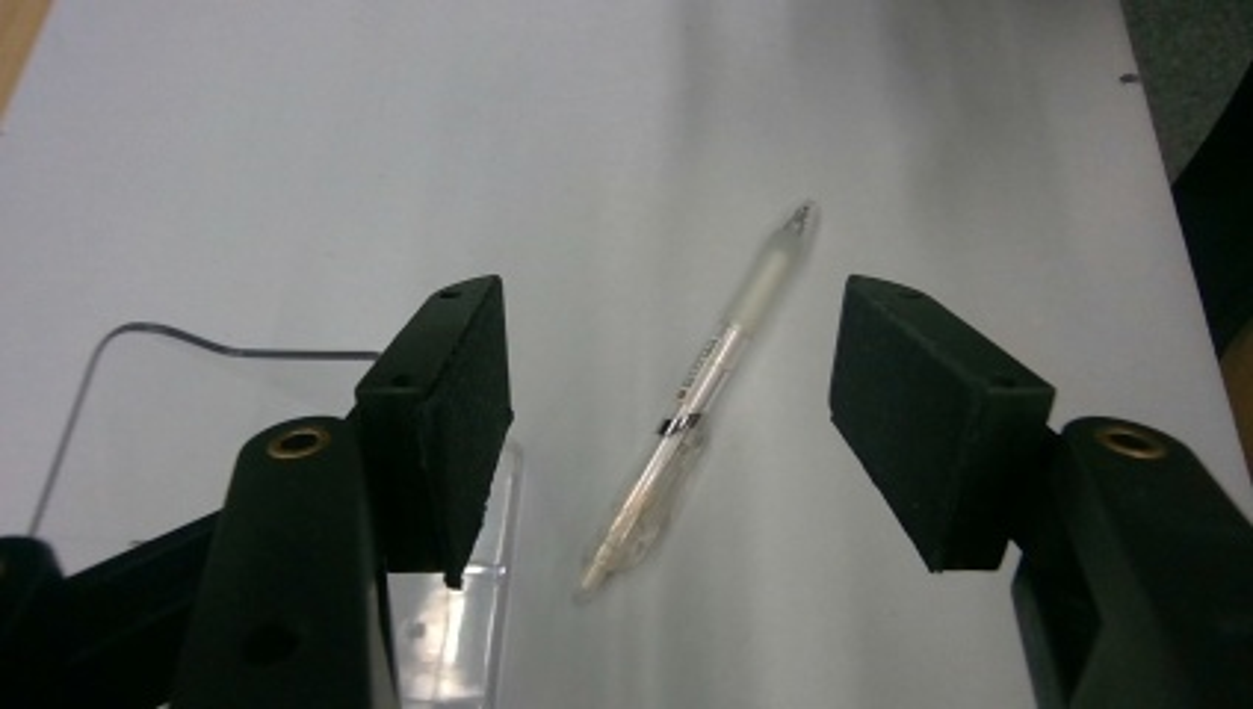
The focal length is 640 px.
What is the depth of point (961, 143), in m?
0.228
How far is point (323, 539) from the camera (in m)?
0.060
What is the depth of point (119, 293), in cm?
26.8
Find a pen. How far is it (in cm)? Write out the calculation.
Location: (642, 515)
Opposite edges: (610, 574), (805, 202)
Apparent size = sqrt((805 - 610)^2 + (574 - 202)^2) = 420 px
Real size ≈ 14.4 cm
Distance from the camera = focal length * real size / apparent size = 640 * 14.4 / 420 = 21.9 cm
